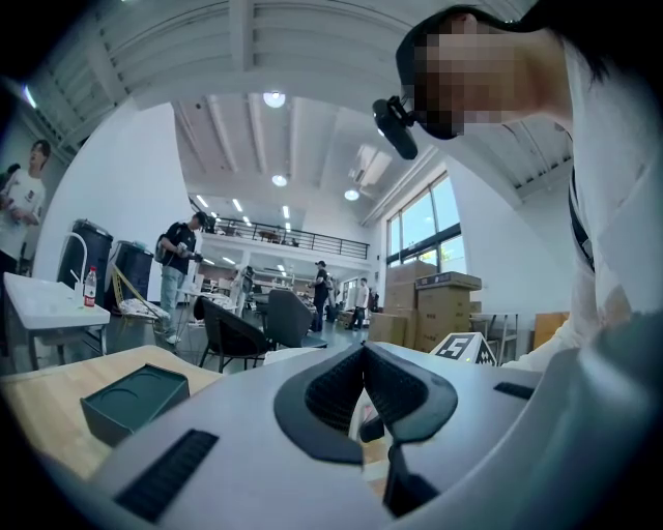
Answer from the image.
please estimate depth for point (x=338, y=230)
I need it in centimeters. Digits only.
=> 625.3
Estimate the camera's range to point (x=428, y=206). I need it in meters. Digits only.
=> 4.124
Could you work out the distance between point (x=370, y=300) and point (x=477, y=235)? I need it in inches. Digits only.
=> 148.1
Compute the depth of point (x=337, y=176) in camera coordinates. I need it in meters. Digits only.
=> 5.461
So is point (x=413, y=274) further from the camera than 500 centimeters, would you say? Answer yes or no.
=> no
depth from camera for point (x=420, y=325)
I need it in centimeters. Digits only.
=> 192.3
